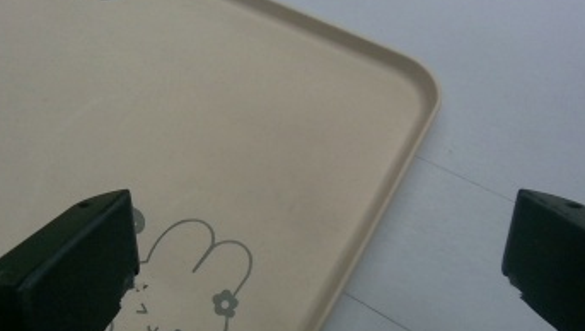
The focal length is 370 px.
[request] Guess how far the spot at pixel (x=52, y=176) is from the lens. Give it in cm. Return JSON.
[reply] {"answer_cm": 20.0}
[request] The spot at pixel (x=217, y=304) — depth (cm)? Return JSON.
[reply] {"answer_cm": 17.0}
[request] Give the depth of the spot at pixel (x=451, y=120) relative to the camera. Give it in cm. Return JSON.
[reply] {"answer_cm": 23.4}
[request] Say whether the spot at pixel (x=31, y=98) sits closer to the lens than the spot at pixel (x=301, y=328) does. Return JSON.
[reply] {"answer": false}
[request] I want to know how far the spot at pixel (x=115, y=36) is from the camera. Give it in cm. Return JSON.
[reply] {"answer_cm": 26.1}
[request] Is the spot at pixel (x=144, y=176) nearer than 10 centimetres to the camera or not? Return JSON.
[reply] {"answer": false}
